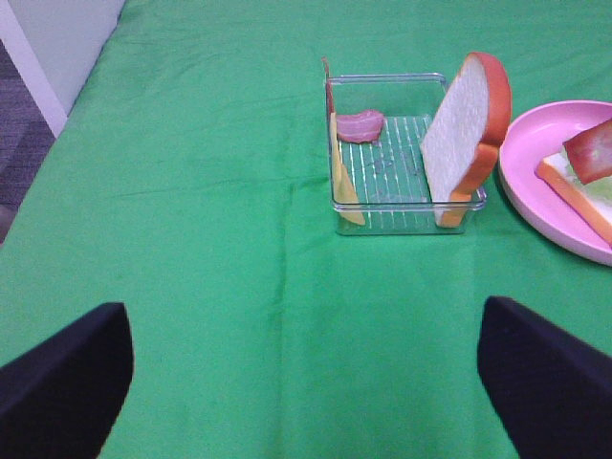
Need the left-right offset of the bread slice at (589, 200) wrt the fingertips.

Right by 26.2 cm

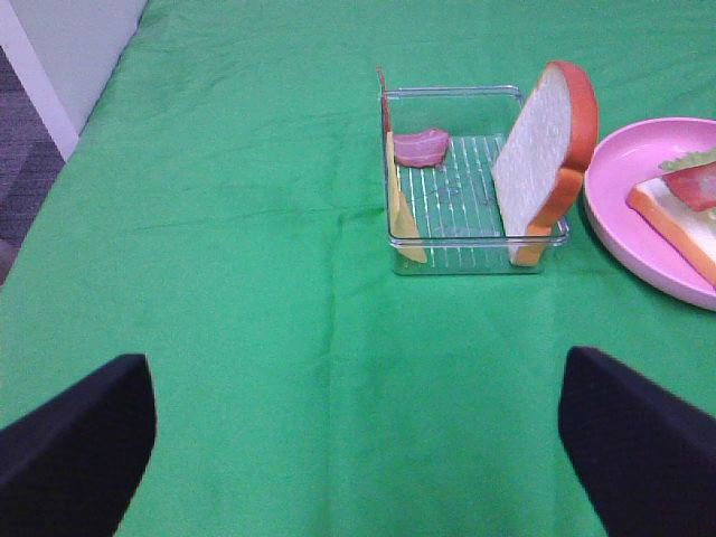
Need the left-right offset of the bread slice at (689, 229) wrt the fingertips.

Right by 26.2 cm

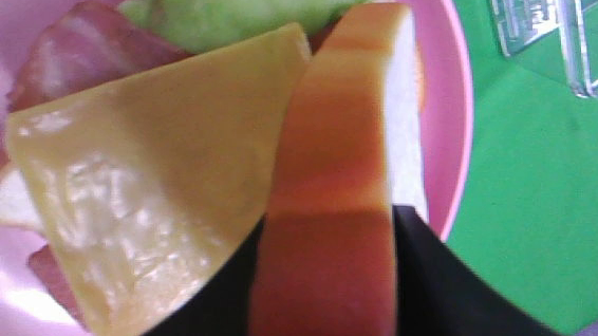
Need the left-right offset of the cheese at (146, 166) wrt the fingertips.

Left by 5.1 cm

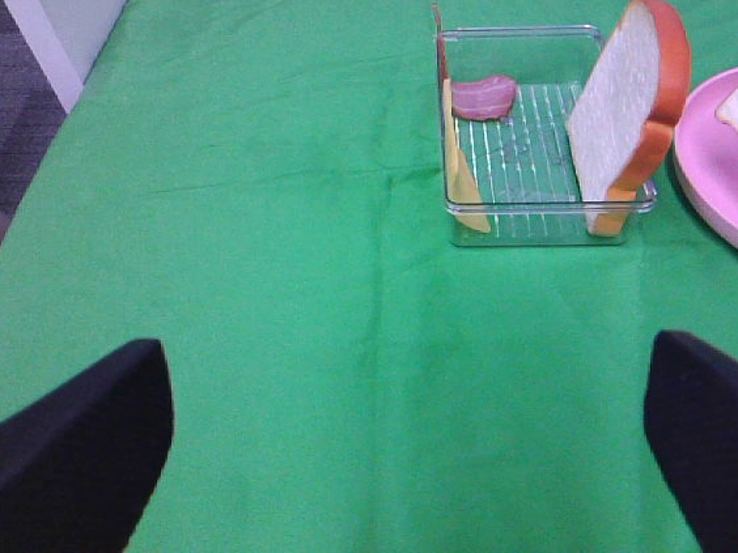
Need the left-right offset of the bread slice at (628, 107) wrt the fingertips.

Right by 14.0 cm

